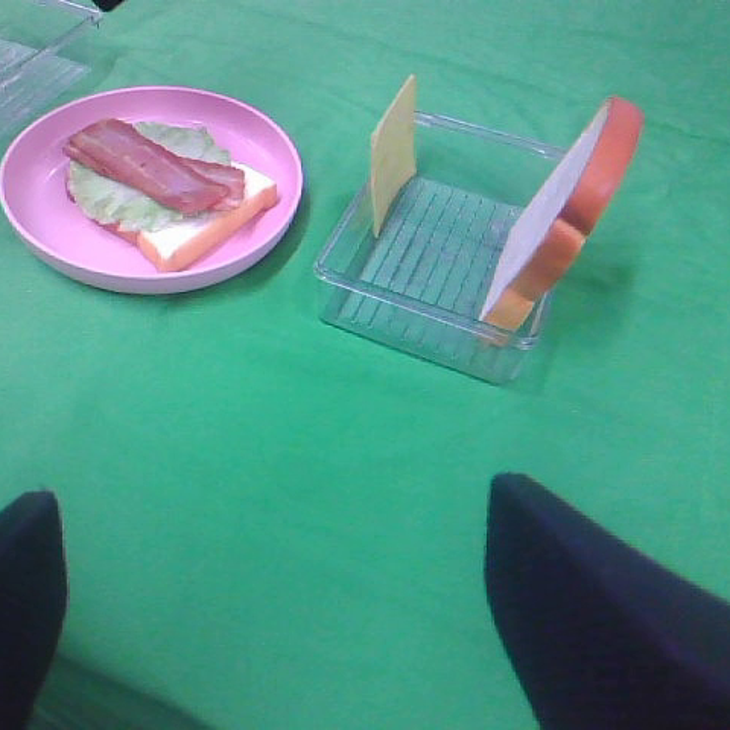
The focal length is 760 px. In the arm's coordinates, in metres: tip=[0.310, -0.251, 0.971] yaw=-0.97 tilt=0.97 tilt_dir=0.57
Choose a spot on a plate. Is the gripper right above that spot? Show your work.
Plate: at (73, 244)
Spot straight below the gripper: below the image
Error right in the image ≈ -0.108 m
Error up in the image ≈ 0.297 m
Image right, in the arm's axes = (cos(yaw), sin(yaw)) = (cos(-0.97), sin(-0.97)) = (0.565, -0.825)
Image up, in the arm's axes = (-sin(yaw), cos(yaw)) = (0.825, 0.565)
Move = error right × image right + error up × image up = -0.108 × (0.565, -0.825) + 0.297 × (0.825, 0.565) = (0.184, 0.257) m
Goal = tip + move = (0.310, -0.251) + (0.184, 0.257) = (0.494, 0.006) m
Distance to move = √(0.184² + 0.257²) = 0.316 m
Lined up (within 0.02 m)? 0.316 ≥ 0.02, so no
